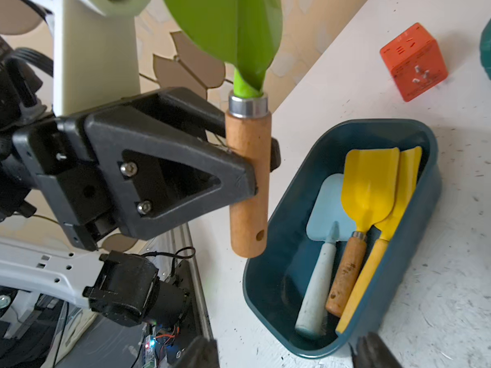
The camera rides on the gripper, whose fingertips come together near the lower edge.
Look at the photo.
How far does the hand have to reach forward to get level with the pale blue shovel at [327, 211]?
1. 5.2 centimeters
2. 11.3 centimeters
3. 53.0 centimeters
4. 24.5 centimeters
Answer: 4.
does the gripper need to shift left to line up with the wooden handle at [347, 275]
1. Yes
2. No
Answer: 2.
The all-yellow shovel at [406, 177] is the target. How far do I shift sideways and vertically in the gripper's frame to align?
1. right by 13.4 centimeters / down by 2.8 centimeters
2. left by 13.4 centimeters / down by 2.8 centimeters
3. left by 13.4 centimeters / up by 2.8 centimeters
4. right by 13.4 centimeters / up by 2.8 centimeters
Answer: 1.
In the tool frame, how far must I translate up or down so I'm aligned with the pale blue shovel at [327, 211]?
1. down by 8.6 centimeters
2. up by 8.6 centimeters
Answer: 1.
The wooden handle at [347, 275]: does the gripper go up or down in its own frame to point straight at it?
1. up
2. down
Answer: 2.
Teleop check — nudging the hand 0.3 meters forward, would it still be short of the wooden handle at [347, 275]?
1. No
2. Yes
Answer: 1.
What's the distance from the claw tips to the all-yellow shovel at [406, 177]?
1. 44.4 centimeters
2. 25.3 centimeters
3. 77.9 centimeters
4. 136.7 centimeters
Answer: 2.
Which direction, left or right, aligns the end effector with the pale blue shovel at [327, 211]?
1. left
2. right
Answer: 2.
